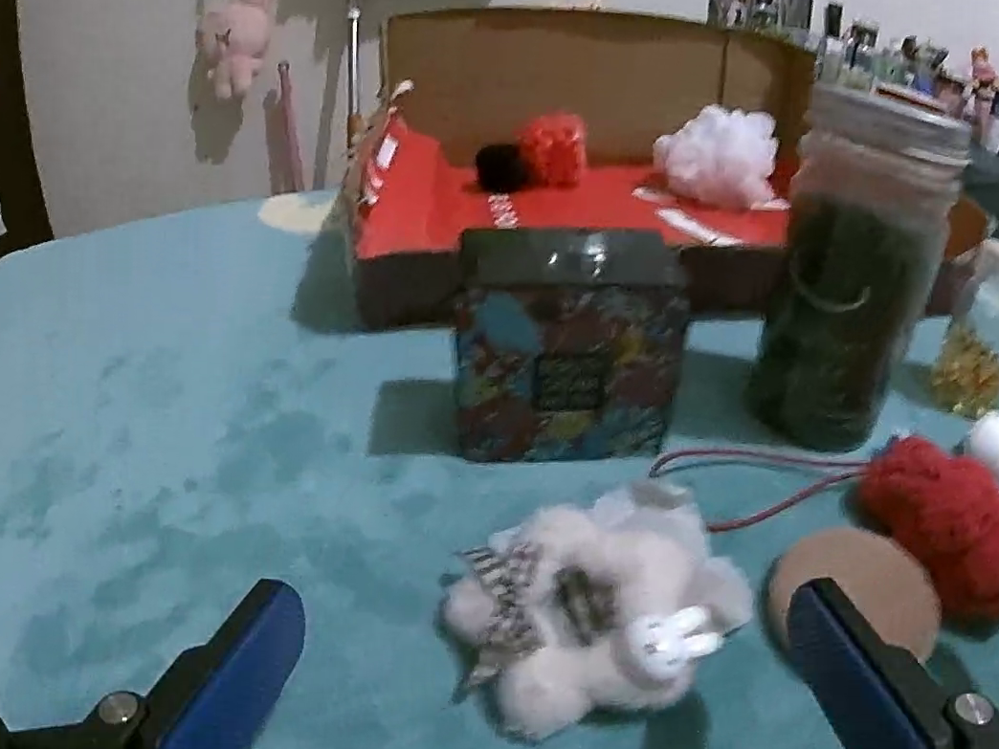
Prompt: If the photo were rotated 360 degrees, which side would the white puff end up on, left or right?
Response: right

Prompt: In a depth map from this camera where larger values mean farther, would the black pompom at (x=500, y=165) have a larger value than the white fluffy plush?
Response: yes

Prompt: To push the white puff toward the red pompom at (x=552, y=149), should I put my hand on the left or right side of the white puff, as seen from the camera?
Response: right

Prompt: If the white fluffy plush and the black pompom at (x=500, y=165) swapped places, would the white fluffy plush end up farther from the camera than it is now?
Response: yes

